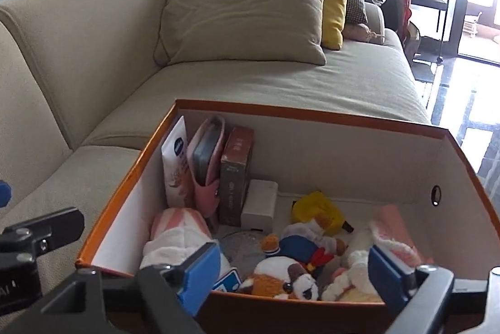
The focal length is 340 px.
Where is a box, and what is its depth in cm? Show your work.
Pixel: (238, 147)
Opposite edges: (230, 225), (238, 127)
Span in the image = sqrt((238 - 230)**2 + (225 - 127)**2) = 98 px
Real span ~ 10.4 cm
Distance from the camera = focal length * real span / span in the image = 340 * 10.4 / 98 = 36.1 cm
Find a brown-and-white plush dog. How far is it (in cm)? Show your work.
Pixel: (281, 278)
Opposite edges: (252, 273), (316, 282)
Span in the image = sqrt((316 - 252)**2 + (282 - 273)**2) = 65 px
Real span ~ 4.9 cm
Distance from the camera = focal length * real span / span in the image = 340 * 4.9 / 65 = 25.6 cm
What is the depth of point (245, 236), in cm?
34.3
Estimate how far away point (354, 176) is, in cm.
39.5
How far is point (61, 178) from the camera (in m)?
0.429
